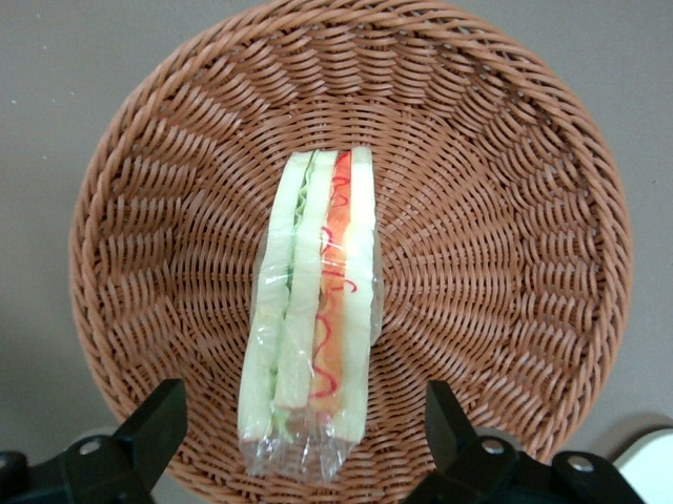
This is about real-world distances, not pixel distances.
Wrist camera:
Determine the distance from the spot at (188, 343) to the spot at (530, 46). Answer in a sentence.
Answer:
The distance of the spot at (188, 343) from the spot at (530, 46) is about 11.1 inches.
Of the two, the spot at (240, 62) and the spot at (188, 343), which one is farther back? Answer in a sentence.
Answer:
Between the spot at (240, 62) and the spot at (188, 343), the one lying at greater depth is the spot at (188, 343).
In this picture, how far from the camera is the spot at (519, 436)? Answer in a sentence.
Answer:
The camera is separated from the spot at (519, 436) by 9.1 inches.
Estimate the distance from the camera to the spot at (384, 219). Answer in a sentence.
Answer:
Relative to the camera, the spot at (384, 219) sits at a depth of 9.6 inches.
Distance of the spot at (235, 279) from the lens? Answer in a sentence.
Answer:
Seen from the camera, the spot at (235, 279) lies at a depth of 10.0 inches.
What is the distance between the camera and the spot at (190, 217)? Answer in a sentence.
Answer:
From the look of it, the spot at (190, 217) is 9.7 inches from the camera.
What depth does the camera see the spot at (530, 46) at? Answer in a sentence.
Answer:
The spot at (530, 46) has a depth from the camera of 9.7 inches.
